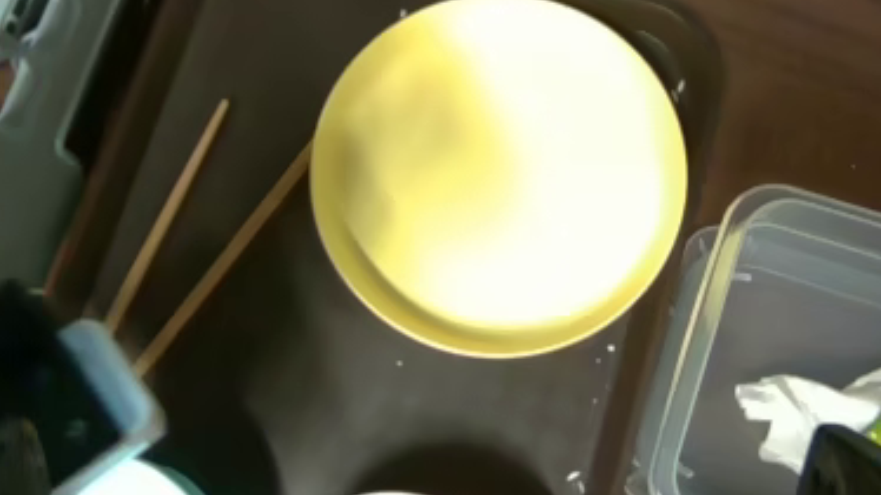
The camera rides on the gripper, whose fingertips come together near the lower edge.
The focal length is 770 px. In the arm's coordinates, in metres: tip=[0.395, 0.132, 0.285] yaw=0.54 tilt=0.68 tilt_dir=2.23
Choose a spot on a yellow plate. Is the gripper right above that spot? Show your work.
Yellow plate: pixel (500, 156)
Where the gripper would land: (473, 424)
Gap right in the image: about 0.015 m
Gap up in the image: about 0.134 m
Image right, in the arm's axes = (cos(yaw), sin(yaw)) = (cos(0.54), sin(0.54)) = (0.858, 0.514)
Image up, in the arm's axes = (-sin(yaw), cos(yaw)) = (-0.514, 0.858)
Move = gap right * image right + gap up * image up = 0.015 * (0.858, 0.514) + 0.134 * (-0.514, 0.858) = (-0.056, 0.123) m
Goal = tip + move = (0.395, 0.132) + (-0.056, 0.123) = (0.339, 0.255) m
Length of the move = sqrt((-0.056)^2 + 0.123^2) = 0.135 m
Lined up (within 0.02 m)? 0.135 >= 0.02, so no
